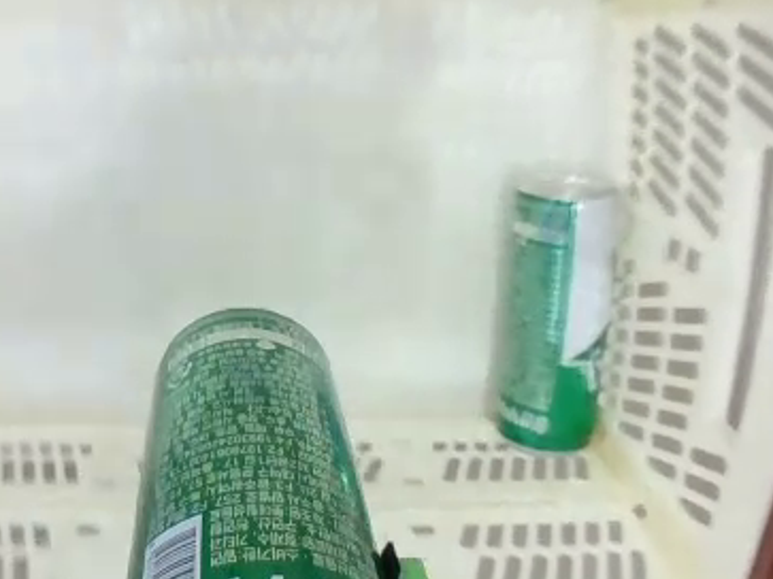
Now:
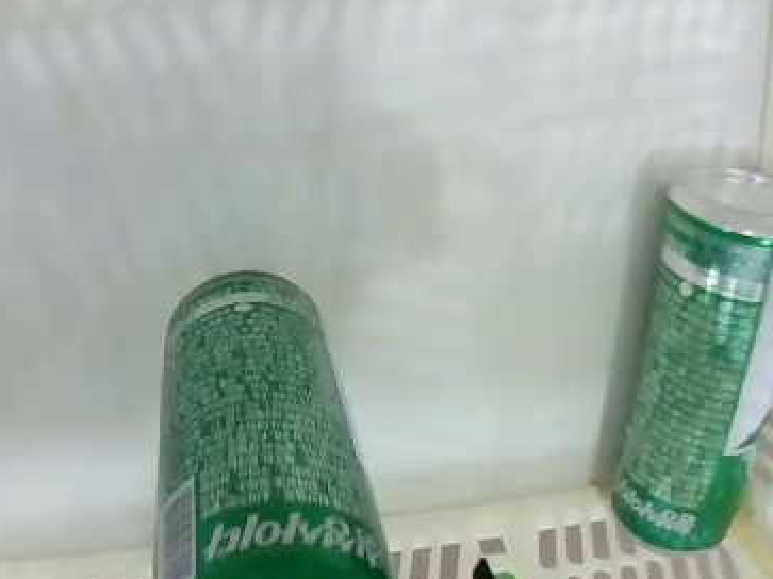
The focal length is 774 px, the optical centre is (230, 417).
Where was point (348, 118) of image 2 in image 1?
[311, 127]
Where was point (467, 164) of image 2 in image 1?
[384, 162]
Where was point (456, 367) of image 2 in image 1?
[377, 301]
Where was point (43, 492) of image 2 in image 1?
[92, 363]
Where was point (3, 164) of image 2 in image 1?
[105, 135]
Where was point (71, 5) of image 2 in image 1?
[157, 46]
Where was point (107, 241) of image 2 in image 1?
[160, 189]
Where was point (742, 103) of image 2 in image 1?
[581, 132]
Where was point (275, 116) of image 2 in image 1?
[268, 123]
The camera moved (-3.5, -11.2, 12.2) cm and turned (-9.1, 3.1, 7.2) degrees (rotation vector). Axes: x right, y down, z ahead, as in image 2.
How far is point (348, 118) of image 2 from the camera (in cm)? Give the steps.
Match in image 1: (311, 127)
Lens distortion: too large to triangulate
Estimated depth: about 21.2 cm
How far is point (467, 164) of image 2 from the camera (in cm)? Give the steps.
Match in image 1: (384, 162)
Lens distortion: too large to triangulate
Estimated depth: about 22.0 cm
